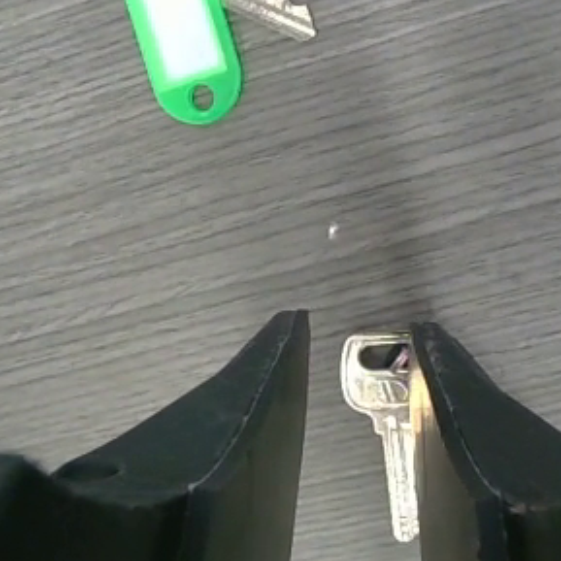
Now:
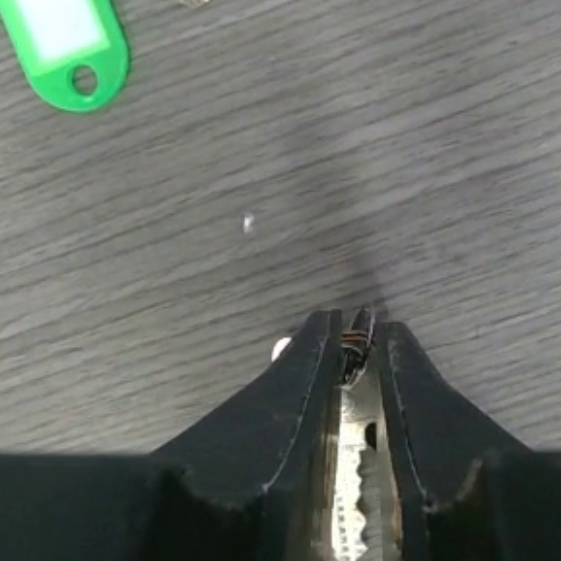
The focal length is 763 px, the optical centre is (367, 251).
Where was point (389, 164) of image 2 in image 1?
[460, 188]
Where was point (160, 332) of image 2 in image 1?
[247, 321]
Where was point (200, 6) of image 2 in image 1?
[307, 41]
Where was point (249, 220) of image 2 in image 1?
[333, 228]
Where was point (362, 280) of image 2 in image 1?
[428, 289]
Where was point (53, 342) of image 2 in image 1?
[155, 322]
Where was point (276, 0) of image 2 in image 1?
[373, 40]
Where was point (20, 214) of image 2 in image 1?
[137, 208]
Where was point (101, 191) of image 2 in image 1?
[208, 193]
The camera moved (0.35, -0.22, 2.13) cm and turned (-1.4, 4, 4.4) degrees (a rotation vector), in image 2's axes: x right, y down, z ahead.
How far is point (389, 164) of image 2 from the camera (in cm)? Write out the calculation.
In image 1: (460, 188)
Lens distortion: small
Without the rotation = (460, 188) rotated by (1.4, -4, -4.4) degrees = (401, 165)
Parallax in x = 401 - 389 = 12 px
Pixels from centre = 401 - 367 = 34 px
Depth = (focal length · move right - pixels from centre · move ahead) / parallax = (763 · 0.35 - 34 · 2.13) / 12 = (267.05 - 72.42) / 12 = 194.63 / 12 = 16.2 cm
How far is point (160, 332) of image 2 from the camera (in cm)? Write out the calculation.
In image 1: (247, 321)
Lens distortion: small
Without the rotation = (247, 321) rotated by (1.4, -4, -4.4) degrees = (197, 314)
Parallax in x = 197 - 160 = 37 px
Pixels from centre = 197 - 367 = -170 px
Depth = (focal length · move right - pixels from centre · move ahead) / parallax = (763 · 0.35 - (-170) · 2.13) / 37 = (267.05 - (-362.1)) / 37 = 629.15 / 37 = 17.0 cm
